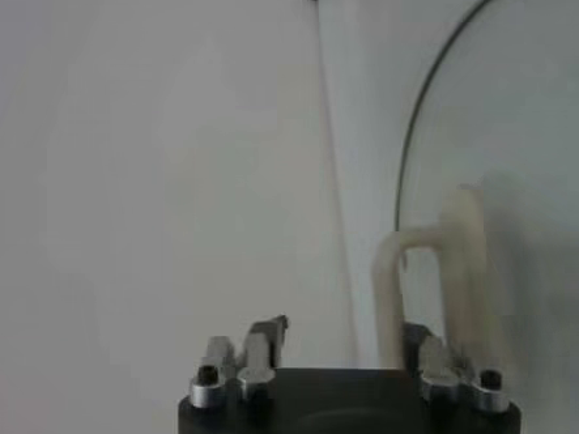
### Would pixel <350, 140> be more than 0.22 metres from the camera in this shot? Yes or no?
yes

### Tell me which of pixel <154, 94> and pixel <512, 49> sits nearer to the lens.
pixel <512, 49>

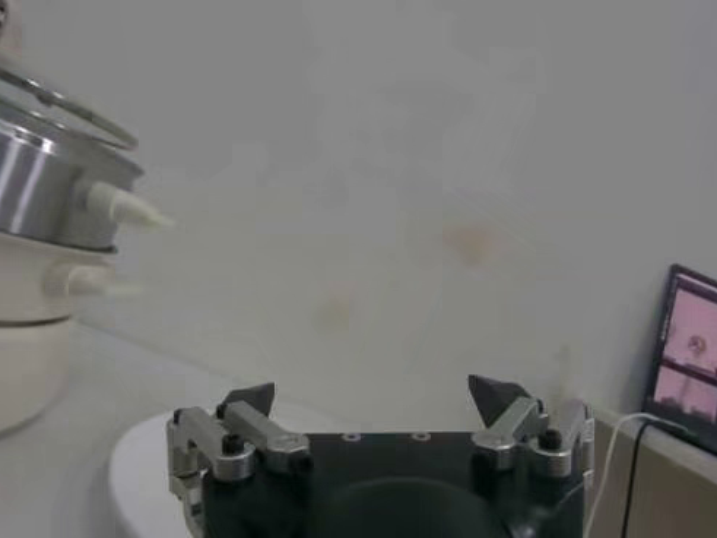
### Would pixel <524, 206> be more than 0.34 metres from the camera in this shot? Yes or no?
yes

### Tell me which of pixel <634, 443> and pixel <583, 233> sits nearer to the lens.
pixel <634, 443>

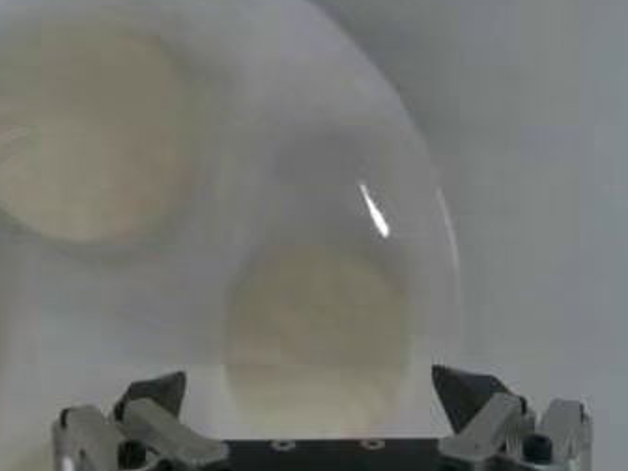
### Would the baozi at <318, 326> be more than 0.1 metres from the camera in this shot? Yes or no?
yes

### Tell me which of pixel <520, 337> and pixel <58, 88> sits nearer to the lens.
pixel <58, 88>

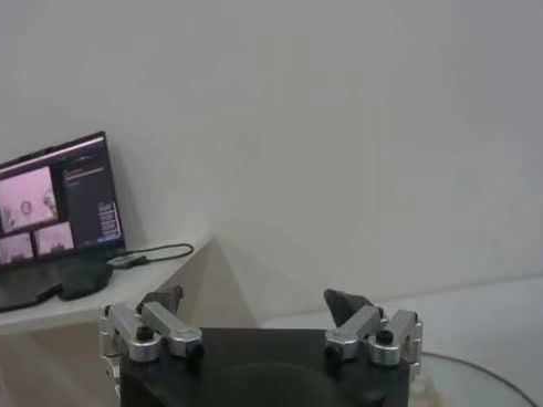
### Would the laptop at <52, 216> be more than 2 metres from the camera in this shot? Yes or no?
no

